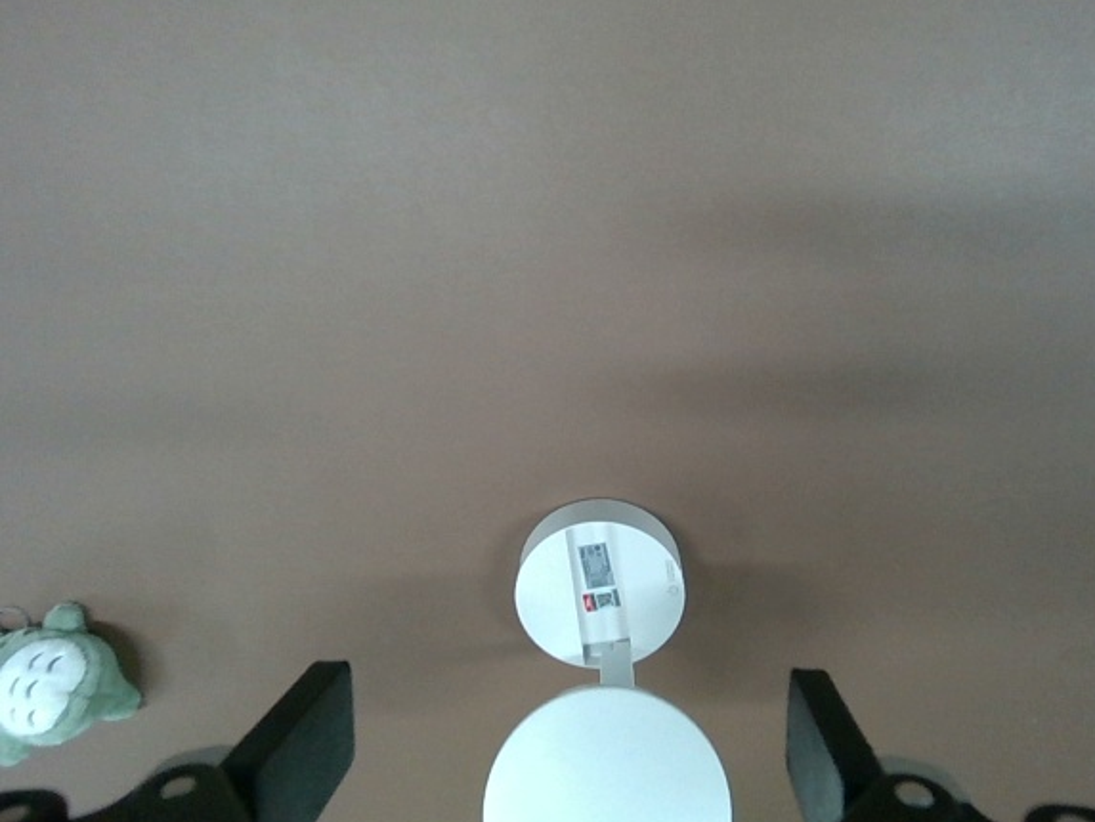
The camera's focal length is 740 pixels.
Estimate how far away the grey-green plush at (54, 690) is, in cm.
52.5
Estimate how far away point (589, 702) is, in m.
0.356
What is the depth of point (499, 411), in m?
0.504
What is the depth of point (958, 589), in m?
0.556
